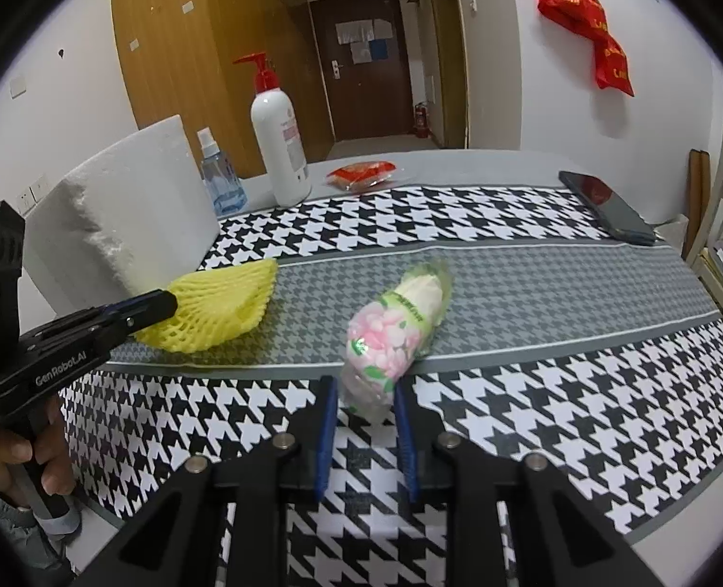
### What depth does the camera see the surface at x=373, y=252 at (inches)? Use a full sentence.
In this image, the depth of the surface at x=373, y=252 is roughly 9.6 in.

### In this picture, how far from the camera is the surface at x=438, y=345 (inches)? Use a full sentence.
The surface at x=438, y=345 has a depth from the camera of 6.6 in.

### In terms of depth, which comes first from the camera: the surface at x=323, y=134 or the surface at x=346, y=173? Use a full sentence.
Depth-wise, of the surface at x=323, y=134 and the surface at x=346, y=173, the nearer is the surface at x=346, y=173.

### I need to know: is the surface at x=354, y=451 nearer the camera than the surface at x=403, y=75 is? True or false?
True

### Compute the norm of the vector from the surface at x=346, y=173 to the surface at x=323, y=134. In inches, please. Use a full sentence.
The estimated distance from the surface at x=323, y=134 to the surface at x=346, y=173 is 118.8 in.

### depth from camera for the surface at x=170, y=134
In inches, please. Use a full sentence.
The photo places the surface at x=170, y=134 at a depth of 8.4 in.

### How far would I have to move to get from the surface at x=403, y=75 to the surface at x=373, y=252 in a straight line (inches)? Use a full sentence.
From the surface at x=403, y=75 to the surface at x=373, y=252 it is 145.8 in.

